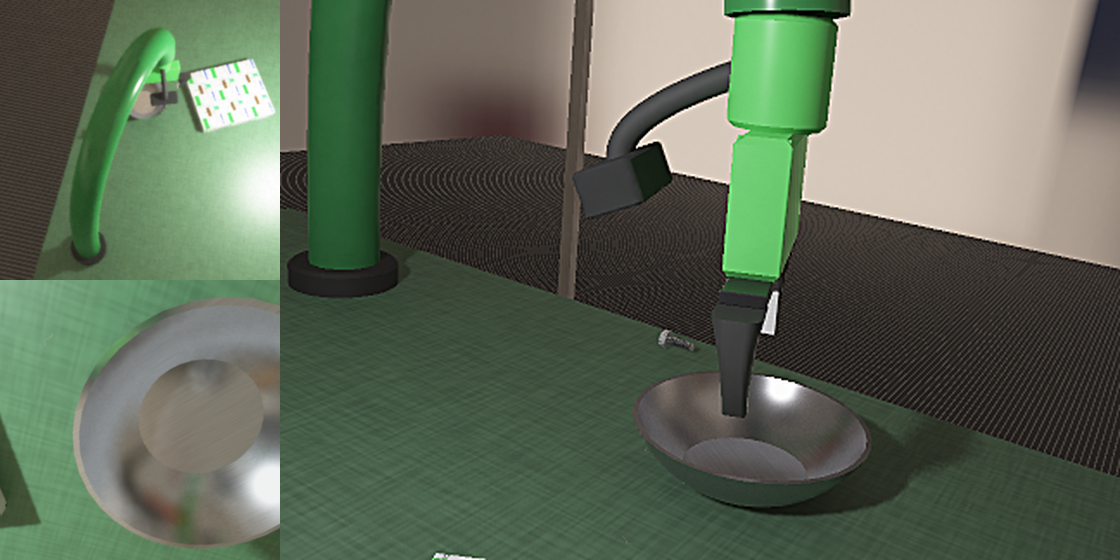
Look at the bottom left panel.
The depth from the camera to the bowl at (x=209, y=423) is 0.171 m.
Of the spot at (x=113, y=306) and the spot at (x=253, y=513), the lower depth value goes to the spot at (x=113, y=306).
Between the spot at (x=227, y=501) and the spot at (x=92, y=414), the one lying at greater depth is the spot at (x=227, y=501).
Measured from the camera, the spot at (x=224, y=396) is 0.164 m away.
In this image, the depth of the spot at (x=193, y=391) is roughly 0.163 m.
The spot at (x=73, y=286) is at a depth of 0.145 m.
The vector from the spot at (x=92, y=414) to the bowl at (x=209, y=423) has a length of 0.071 m.
